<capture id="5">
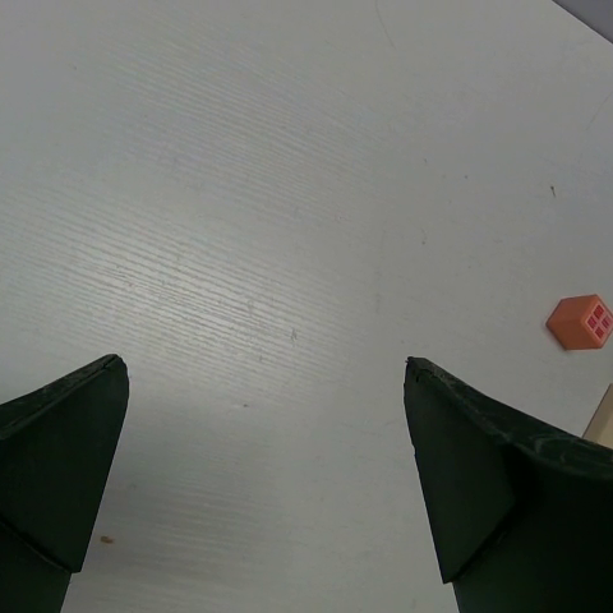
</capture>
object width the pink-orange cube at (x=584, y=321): 4.1 cm.
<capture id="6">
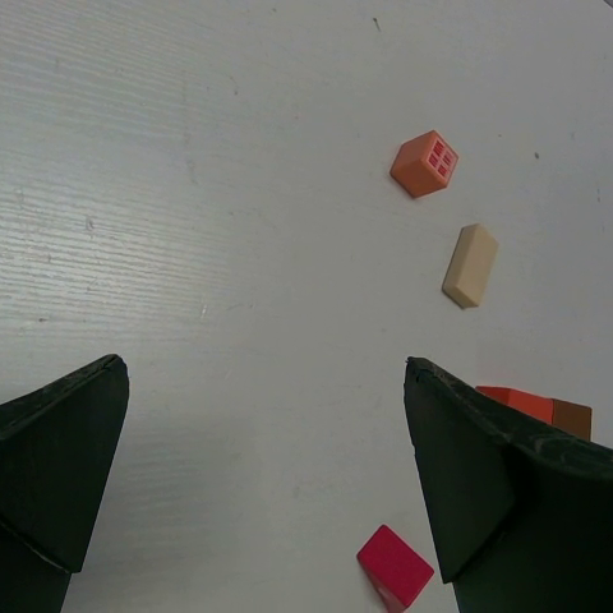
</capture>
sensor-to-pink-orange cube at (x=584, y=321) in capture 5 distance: 36.3 cm.
